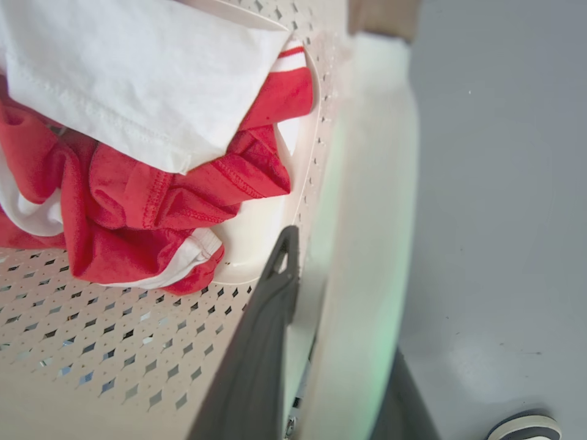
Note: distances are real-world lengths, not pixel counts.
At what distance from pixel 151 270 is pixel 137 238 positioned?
0.84 inches

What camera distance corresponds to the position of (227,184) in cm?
19.2

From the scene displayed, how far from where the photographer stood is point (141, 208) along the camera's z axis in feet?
0.57

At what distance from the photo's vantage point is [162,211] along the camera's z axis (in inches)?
7.17

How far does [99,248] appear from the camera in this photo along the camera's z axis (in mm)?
176

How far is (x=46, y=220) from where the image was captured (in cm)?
18.0

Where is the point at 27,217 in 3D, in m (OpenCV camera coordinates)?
(-0.153, -0.001, 0.175)

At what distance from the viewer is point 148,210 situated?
174mm

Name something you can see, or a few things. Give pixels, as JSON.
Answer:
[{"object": "handle", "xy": [370, 183]}]

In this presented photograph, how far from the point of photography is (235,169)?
19.1 centimetres

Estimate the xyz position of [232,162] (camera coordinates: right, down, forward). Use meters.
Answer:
(-0.039, -0.036, 0.190)

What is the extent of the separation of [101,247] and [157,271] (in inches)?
1.34

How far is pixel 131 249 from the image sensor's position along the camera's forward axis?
182mm
